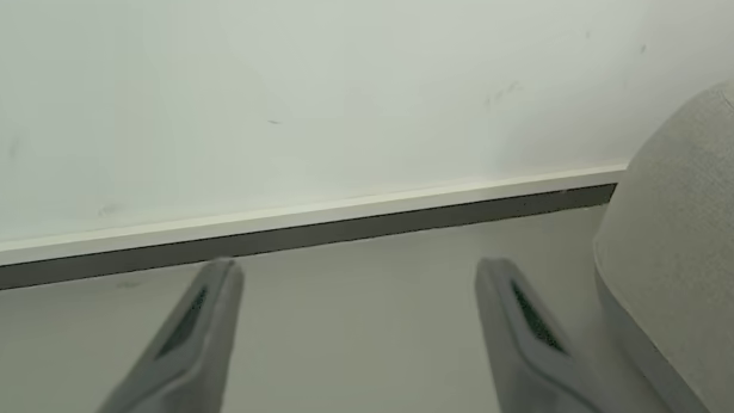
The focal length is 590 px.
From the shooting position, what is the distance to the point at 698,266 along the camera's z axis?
51.9 cm

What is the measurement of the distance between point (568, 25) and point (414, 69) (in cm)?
19.8

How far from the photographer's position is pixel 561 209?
0.920 metres

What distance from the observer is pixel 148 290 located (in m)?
0.722

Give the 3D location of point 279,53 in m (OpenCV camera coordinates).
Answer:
(-0.095, -0.165, 0.634)

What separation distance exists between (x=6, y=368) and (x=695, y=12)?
3.071 feet

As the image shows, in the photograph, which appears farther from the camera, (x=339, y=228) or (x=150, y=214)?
(x=339, y=228)

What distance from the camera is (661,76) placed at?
81.9 centimetres

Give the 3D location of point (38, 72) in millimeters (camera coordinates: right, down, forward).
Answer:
(-326, -134, 568)

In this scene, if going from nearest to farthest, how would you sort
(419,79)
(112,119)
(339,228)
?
(112,119)
(419,79)
(339,228)

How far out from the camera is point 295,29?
0.623 meters

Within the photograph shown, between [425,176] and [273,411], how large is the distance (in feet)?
1.216

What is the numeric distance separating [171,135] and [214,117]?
0.052 m

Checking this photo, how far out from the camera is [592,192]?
3.009 feet

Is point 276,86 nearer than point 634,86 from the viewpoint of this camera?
Yes

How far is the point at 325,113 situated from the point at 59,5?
29.7cm

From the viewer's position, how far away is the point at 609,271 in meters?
0.635

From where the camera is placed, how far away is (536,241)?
2.812 ft

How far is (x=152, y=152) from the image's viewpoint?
0.657 metres

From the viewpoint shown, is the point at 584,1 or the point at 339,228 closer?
the point at 584,1

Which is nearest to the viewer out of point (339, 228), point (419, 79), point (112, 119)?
point (112, 119)

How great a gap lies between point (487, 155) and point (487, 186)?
0.049 m

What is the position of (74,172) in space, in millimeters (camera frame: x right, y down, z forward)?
(-329, -38, 642)
